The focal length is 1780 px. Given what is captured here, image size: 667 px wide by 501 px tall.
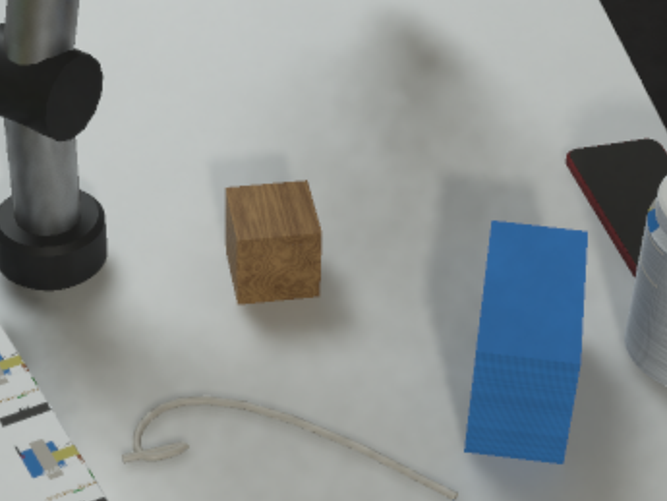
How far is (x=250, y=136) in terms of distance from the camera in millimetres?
1221

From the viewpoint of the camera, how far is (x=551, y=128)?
4.066ft

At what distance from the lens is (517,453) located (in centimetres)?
99.6

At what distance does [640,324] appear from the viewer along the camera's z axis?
1.034m

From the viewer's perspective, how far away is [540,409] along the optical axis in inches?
38.25

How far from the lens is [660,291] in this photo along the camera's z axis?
100.6cm
